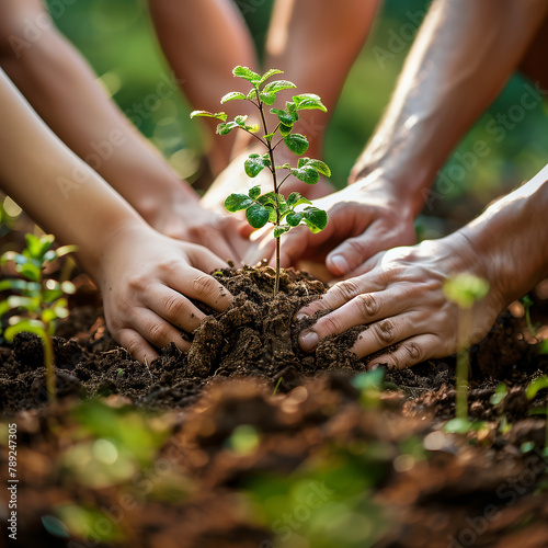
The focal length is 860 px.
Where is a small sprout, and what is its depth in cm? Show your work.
Location: (265, 160)
Edge pixels: (259, 75), (276, 292)
Apparent size = sqrt((276 - 259)^2 + (292 - 75)^2) = 218 px
True size: about 16.9 cm
Depth = focal length * true size / apparent size = 860 * 16.9 / 218 = 66.7 cm
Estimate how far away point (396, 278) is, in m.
0.788
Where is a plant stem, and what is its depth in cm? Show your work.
Location: (276, 192)
Edge pixels: (257, 91), (276, 293)
Apparent size = sqrt((276 - 257)^2 + (293 - 91)^2) = 203 px
True size: about 17.6 cm
Depth = focal length * true size / apparent size = 860 * 17.6 / 203 = 74.6 cm
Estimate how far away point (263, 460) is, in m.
0.496
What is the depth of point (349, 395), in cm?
54.4
